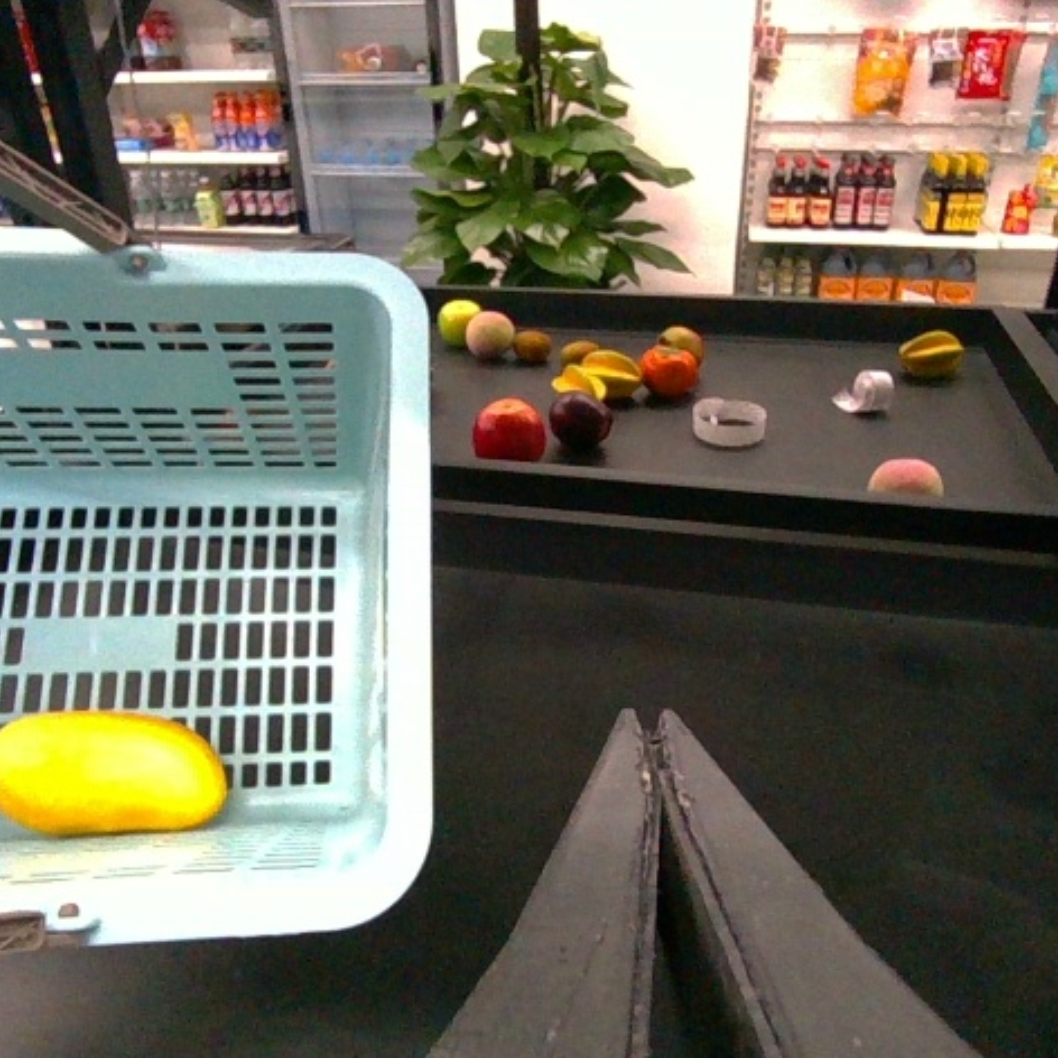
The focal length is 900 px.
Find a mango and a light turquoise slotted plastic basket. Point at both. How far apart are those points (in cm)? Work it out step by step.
Mango: at (66, 772), depth ≈ 42.4 cm
Light turquoise slotted plastic basket: at (135, 492), depth ≈ 53.7 cm
Offset across the image ≈ 14.1 cm
Depth offset = 53.7 - 42.4 = 11.3 cm
Distance = sqrt(offset across the image^2 + depth offset^2) = sqrt(14.1^2 + 11.3^2) = 18.1 cm
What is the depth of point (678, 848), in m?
0.081
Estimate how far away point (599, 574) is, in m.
0.897
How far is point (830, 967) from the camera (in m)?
0.063
